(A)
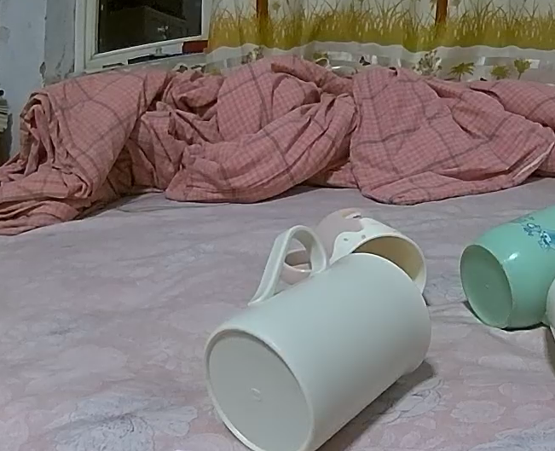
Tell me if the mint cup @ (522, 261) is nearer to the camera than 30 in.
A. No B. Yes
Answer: B
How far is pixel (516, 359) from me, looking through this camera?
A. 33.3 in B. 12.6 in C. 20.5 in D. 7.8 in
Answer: B
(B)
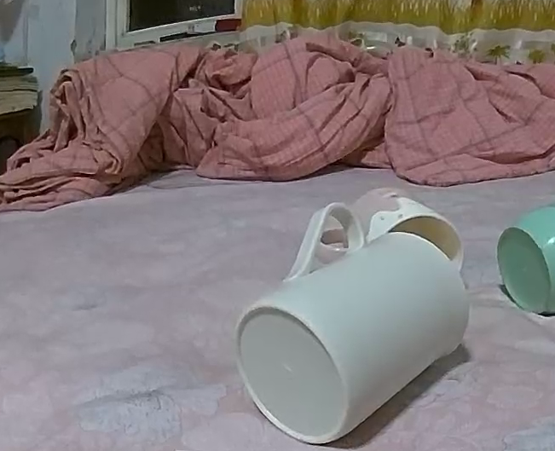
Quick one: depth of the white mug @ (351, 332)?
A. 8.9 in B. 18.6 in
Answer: A
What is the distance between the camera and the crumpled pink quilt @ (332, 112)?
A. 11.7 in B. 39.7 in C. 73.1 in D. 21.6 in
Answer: B
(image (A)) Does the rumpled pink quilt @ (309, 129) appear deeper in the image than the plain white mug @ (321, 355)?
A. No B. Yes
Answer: B
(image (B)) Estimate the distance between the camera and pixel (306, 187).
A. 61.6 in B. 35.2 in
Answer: B
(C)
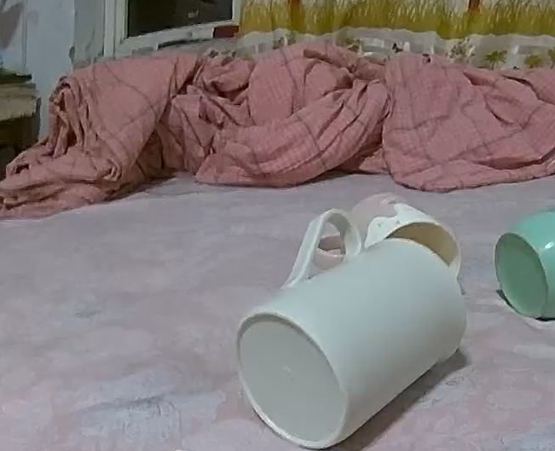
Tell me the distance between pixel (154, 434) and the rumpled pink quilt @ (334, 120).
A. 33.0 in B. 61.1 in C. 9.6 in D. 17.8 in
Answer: A
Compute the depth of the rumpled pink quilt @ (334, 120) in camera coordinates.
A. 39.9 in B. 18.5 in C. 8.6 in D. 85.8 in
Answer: A
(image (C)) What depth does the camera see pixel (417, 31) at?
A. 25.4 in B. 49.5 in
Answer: B
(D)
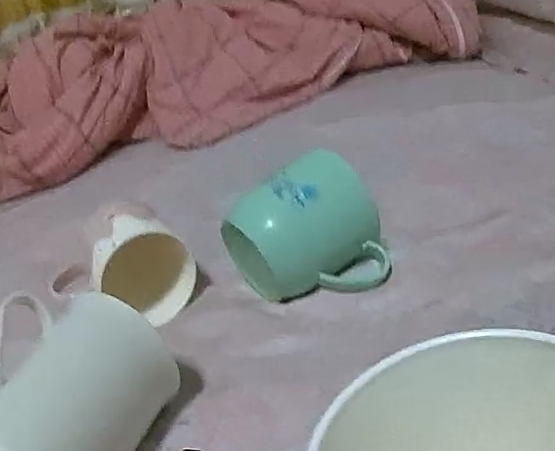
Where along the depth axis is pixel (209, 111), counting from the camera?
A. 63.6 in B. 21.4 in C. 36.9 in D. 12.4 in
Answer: C
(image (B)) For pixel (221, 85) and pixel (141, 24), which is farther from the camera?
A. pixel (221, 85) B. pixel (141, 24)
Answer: B
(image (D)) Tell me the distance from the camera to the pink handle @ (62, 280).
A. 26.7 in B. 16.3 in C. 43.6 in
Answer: B
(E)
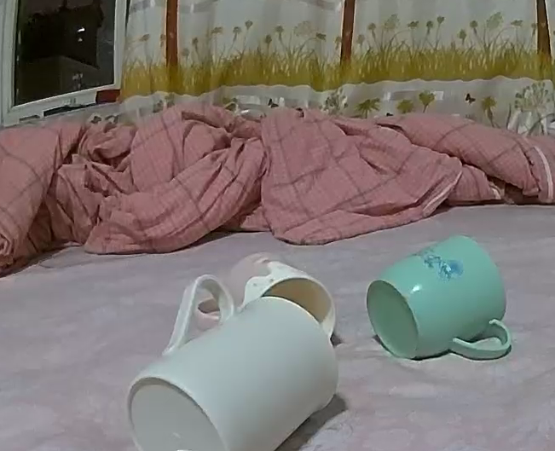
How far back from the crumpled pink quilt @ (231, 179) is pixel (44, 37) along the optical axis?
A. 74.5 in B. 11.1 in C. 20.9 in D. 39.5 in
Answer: C
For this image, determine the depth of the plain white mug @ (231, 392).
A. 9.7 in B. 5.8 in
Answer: A
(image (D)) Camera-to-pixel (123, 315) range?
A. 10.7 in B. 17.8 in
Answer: A
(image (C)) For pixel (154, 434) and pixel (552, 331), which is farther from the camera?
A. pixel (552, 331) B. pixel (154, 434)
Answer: A
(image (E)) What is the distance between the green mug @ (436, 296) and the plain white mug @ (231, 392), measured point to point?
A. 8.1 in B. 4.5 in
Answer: A
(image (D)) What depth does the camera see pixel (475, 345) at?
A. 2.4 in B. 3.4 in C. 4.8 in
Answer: C
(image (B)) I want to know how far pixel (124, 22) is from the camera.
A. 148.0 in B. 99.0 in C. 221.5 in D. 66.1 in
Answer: D
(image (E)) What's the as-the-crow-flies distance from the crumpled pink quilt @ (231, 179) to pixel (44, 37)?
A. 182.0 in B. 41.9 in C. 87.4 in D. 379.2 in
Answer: B
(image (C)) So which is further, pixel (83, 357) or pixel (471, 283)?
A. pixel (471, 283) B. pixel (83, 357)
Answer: A
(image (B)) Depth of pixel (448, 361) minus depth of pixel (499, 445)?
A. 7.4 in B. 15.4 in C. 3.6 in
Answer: C
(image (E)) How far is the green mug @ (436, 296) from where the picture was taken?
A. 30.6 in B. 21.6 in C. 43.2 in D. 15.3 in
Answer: D
